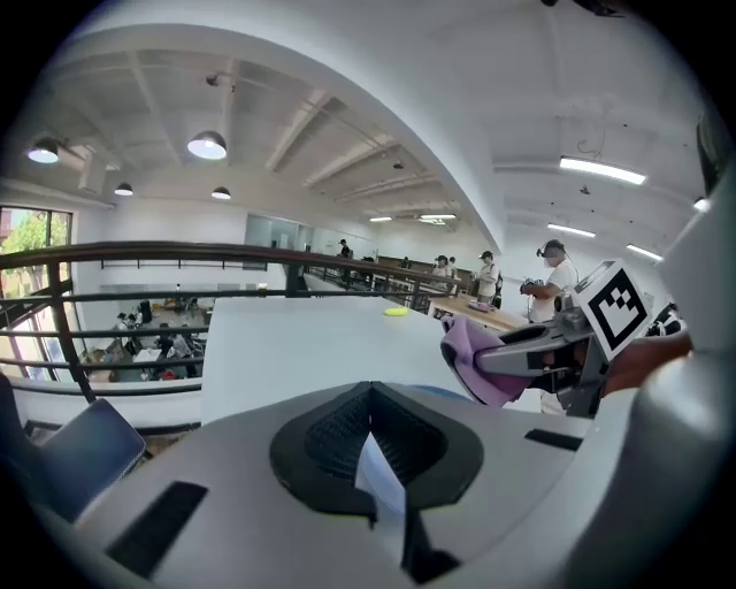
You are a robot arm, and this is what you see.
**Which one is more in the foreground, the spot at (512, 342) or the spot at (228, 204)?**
The spot at (512, 342).

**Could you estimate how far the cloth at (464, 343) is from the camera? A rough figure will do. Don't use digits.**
Seventeen centimetres.

